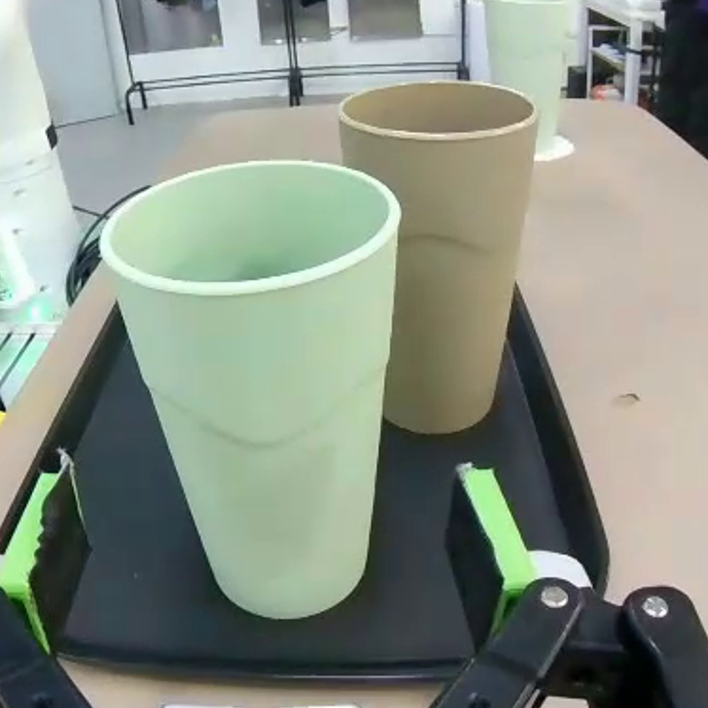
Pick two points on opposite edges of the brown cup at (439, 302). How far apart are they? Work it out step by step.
Real size ≈ 17.0 cm
Endpoints: (439, 82), (439, 432)
Size in pixels = 432 - 82 = 350 px
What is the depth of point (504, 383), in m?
0.354
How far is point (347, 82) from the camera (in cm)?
392.7
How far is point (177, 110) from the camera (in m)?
3.968
